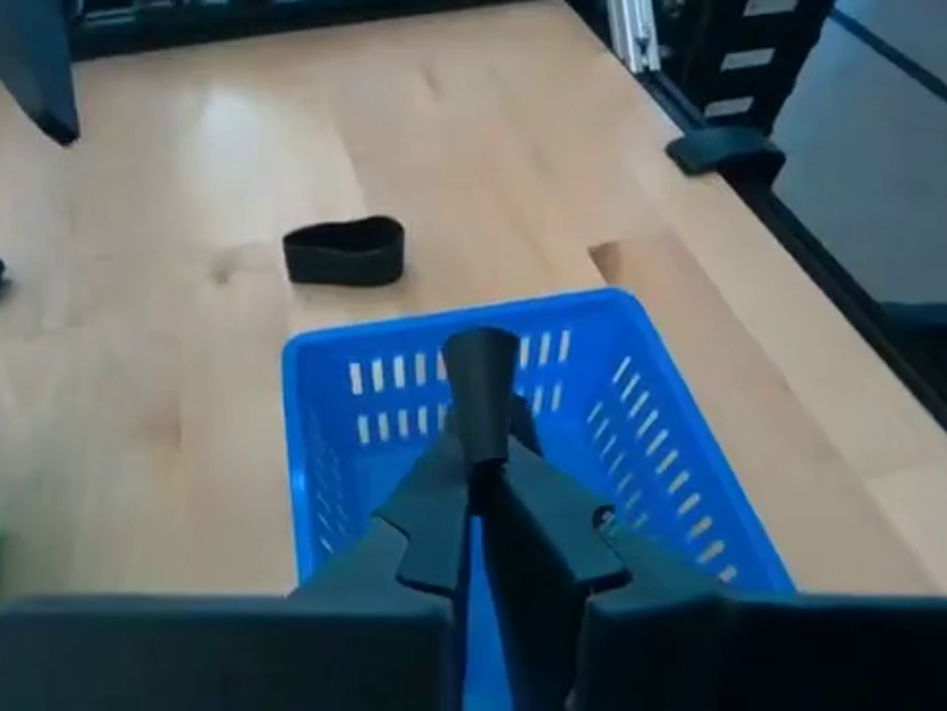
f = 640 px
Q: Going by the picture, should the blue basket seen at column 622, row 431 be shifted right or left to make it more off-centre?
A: Right.
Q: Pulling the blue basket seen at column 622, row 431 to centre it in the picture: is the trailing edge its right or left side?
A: Right.
